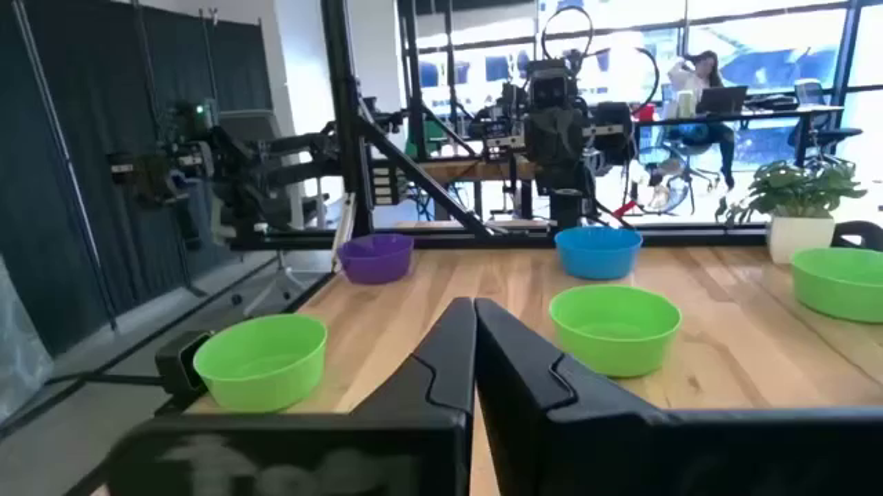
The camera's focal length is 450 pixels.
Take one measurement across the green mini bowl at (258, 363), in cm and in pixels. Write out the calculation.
Physical size ≈ 11.3 cm
Opposite edges: (193, 363), (323, 363)
Size in the image = 323 - 193 = 130 px
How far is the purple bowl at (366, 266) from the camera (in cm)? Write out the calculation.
Physical size ≈ 10.1 cm
Opposite edges: (340, 259), (409, 259)
Size in the image = 409 - 340 = 69 px
Distance = focal length * physical size / size in the image = 450 * 10.1 / 69 = 65.9 cm
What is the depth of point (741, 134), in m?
4.088
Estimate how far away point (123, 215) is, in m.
2.498
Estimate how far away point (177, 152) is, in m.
0.719
